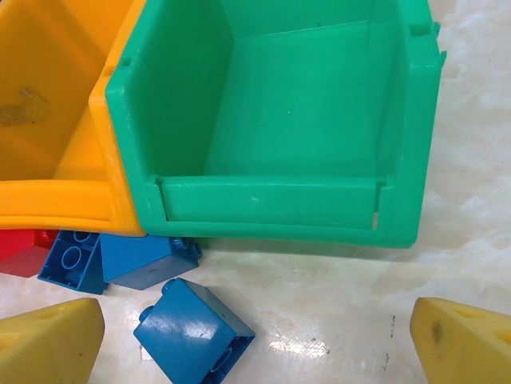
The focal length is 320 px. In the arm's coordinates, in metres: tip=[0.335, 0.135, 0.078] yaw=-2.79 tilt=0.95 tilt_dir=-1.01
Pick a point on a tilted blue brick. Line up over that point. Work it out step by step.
Tilted blue brick: pixel (194, 332)
Spot straight below the gripper: (296, 328)
Gap right in the image ≈ -0.038 m
Gap up in the image ≈ -0.003 m
Image right, in the arm's axes = (cos(yaw), sin(yaw)) = (cos(-2.79), sin(-2.79)) = (-0.939, -0.344)
Image up, in the arm's axes = (-sin(yaw), cos(yaw)) = (0.344, -0.939)
Move = gap right × image right + gap up × image up = -0.038 × (-0.939, -0.344) + (-0.003) × (0.344, -0.939) = (0.035, 0.016) m
Target = tip + move = (0.335, 0.135) + (0.035, 0.016) = (0.370, 0.151) m
Distance to move = √(0.035² + 0.016²) = 0.038 m
Lined up before moving (within 0.02 m)? 0.038 ≥ 0.02, so no
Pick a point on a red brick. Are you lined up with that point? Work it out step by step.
Red brick: pixel (20, 252)
Spot straight below the gripper: (296, 328)
Gap right in the image ≈ -0.151 m
Gap up in the image ≈ 0.042 m
Image right, in the arm's axes = (cos(yaw), sin(yaw)) = (cos(-2.79), sin(-2.79)) = (-0.939, -0.344)
Image up, in the arm's axes = (-sin(yaw), cos(yaw)) = (0.344, -0.939)
Move = gap right × image right + gap up × image up = -0.151 × (-0.939, -0.344) + 0.042 × (0.344, -0.939) = (0.156, 0.013) m
Target = tip + move = (0.335, 0.135) + (0.156, 0.013) = (0.491, 0.148) m
Distance to move = √(0.156² + 0.013²) = 0.157 m
Lined up (within 0.02 m)? 0.157 ≥ 0.02, so no
